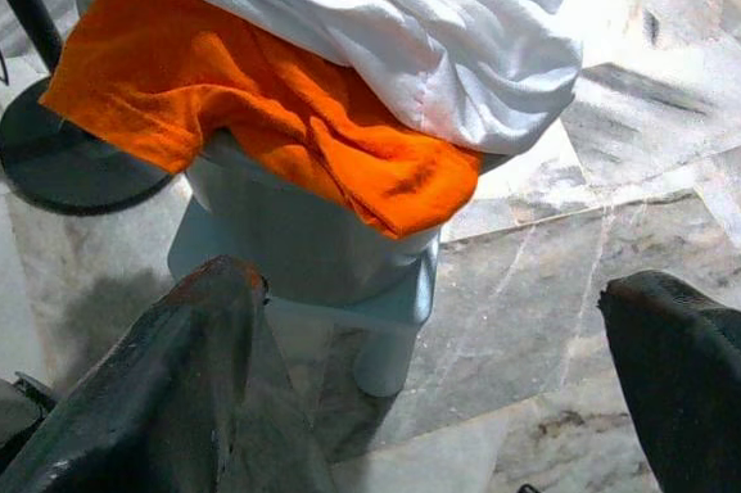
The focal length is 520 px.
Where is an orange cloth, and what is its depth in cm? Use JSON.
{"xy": [159, 69], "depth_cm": 24.6}
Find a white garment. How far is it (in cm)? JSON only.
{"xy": [468, 50], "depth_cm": 26.5}
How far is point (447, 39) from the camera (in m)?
0.260
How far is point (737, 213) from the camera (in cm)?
108.0
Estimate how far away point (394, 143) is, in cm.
27.1
